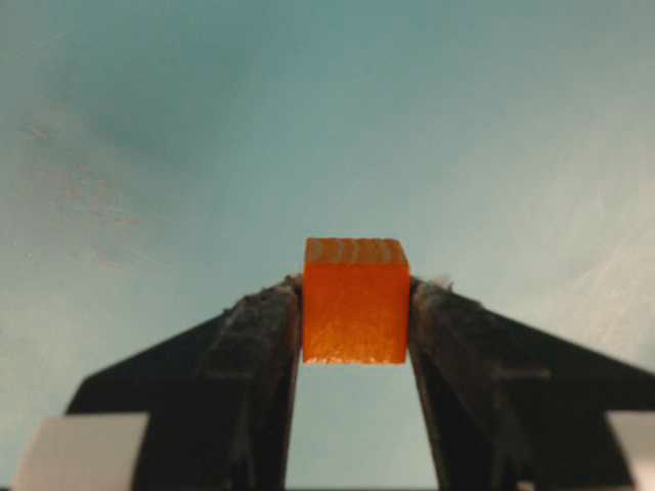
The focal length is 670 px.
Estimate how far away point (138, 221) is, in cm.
33.8
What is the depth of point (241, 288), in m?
0.34
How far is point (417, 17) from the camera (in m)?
0.31
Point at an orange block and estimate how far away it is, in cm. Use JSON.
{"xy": [355, 303], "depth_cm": 14.0}
